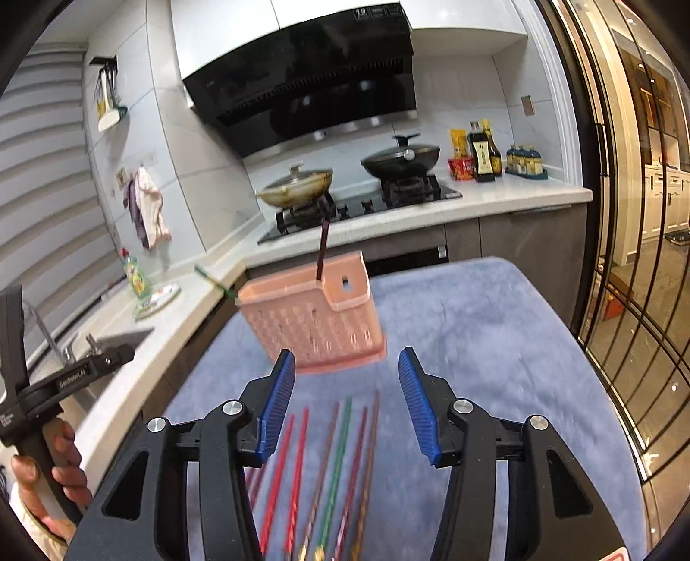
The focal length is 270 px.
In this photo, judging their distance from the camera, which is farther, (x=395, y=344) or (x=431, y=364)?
(x=395, y=344)

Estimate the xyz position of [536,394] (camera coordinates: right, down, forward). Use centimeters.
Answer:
(21.9, 12.0, 23.5)

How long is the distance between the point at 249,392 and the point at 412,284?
0.48 meters

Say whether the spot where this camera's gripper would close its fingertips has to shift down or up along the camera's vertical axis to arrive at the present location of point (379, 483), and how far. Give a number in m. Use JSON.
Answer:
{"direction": "down", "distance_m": 0.158}

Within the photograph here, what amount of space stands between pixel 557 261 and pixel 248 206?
1.41 metres

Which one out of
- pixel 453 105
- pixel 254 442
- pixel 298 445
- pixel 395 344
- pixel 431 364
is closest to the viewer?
pixel 254 442

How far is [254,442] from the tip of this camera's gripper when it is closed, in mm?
71

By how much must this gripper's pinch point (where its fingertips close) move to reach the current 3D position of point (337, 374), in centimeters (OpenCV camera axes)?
(-1.6, 8.6, 24.7)

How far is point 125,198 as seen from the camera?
70.3 centimetres

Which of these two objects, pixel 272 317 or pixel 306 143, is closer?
pixel 272 317

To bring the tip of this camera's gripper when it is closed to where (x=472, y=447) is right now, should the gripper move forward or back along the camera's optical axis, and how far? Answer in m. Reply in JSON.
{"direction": "back", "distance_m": 0.073}

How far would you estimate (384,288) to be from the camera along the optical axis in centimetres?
54.7

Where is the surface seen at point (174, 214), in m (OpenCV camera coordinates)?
(-0.626, -0.272, 0.794)

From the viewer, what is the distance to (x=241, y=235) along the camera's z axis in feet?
3.60

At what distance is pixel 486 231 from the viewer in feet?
2.50

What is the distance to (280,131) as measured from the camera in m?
1.06

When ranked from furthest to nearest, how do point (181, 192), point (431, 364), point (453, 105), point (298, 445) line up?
point (453, 105)
point (181, 192)
point (431, 364)
point (298, 445)

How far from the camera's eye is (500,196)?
2.388ft

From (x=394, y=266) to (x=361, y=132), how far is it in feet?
2.44

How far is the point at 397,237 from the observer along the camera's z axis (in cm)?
79.6

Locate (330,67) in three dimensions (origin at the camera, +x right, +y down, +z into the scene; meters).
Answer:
(-0.062, -0.818, 0.730)

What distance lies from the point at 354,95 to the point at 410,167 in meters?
0.45

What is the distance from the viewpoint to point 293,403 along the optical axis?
345mm

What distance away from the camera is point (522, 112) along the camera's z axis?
2.779ft

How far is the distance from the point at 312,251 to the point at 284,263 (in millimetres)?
111

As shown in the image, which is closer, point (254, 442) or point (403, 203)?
point (254, 442)

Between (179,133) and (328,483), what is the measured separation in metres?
1.11
